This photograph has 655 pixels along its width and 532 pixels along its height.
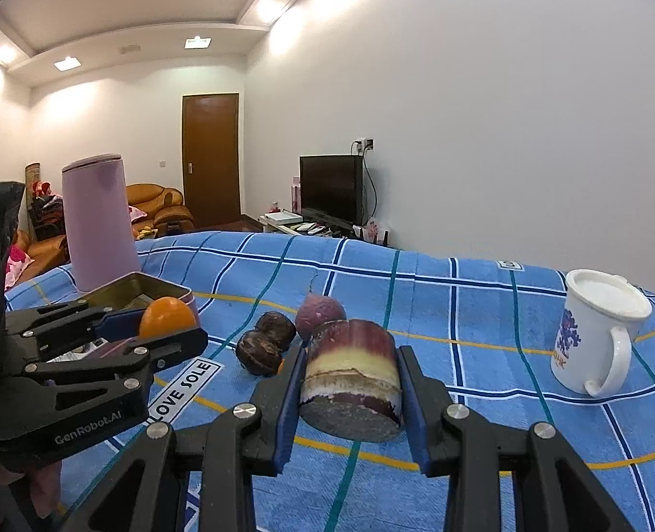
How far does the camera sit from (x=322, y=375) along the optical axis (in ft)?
0.31

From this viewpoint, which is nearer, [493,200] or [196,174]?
[493,200]

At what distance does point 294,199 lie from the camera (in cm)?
262.1

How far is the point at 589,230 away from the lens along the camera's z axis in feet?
2.58

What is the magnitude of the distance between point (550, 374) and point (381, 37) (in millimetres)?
2032

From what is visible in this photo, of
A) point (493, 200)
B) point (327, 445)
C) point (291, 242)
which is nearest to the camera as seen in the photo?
point (327, 445)

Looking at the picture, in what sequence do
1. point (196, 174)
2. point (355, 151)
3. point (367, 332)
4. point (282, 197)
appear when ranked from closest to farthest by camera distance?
1. point (367, 332)
2. point (355, 151)
3. point (282, 197)
4. point (196, 174)

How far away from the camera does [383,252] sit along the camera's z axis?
0.39m

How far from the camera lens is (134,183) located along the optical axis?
138.39 inches

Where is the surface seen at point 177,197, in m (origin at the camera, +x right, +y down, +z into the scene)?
(-1.977, -0.902, 3.498)

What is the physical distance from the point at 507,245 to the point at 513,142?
45.6cm

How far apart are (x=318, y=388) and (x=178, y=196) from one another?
406.1 centimetres

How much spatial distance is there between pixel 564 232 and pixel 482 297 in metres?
0.95

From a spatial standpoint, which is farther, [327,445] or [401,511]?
[327,445]

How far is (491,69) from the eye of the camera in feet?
3.20

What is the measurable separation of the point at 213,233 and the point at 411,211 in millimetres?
1317

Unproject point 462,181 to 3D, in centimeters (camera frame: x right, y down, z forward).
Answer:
(63.7, -40.8, 127.7)

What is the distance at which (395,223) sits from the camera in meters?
1.73

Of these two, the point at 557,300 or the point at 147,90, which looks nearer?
the point at 557,300

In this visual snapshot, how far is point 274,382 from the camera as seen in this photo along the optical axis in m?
0.09

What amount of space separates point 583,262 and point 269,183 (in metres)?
3.21

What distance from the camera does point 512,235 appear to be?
3.615 feet

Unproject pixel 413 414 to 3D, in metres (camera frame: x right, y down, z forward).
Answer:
(0.025, 0.045, 0.079)
